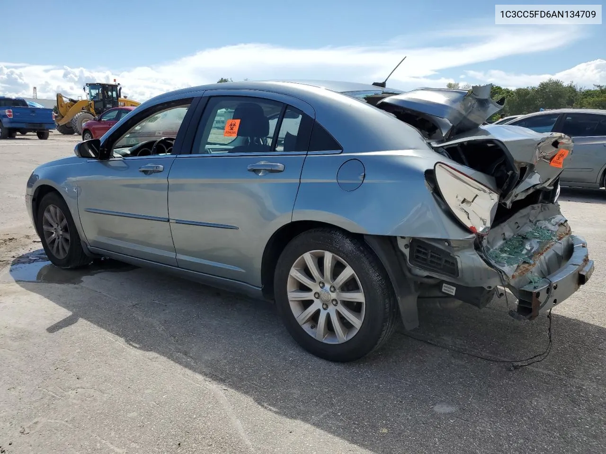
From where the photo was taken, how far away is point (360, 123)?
10.0ft

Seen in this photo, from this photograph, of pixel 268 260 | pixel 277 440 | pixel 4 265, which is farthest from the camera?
pixel 4 265

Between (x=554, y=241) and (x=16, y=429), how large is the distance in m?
3.31

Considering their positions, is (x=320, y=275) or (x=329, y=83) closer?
(x=320, y=275)

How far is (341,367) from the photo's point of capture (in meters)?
3.07

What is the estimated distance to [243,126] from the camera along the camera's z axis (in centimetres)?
356

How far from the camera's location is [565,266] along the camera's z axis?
3150mm

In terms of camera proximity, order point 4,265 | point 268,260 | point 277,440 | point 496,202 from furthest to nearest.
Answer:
point 4,265
point 268,260
point 496,202
point 277,440

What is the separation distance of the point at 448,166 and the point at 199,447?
1901 mm

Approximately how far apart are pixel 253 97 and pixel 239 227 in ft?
3.08

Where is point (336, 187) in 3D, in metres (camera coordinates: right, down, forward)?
(0.20, -0.24, 2.96)

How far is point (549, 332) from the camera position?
11.2 feet

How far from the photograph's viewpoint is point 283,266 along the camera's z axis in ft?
10.7

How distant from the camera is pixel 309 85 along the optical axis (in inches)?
136

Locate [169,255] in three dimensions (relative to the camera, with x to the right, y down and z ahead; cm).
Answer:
(-105, 22, 395)

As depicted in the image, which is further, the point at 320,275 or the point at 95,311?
the point at 95,311

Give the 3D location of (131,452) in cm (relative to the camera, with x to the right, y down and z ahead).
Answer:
(-80, 105, 234)

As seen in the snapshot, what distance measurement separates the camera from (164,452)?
2.33 m

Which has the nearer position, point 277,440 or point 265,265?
point 277,440

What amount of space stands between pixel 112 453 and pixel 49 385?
2.69 ft

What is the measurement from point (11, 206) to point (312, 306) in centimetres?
675

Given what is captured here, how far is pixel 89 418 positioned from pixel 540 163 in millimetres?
3047

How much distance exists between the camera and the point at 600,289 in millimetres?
4309
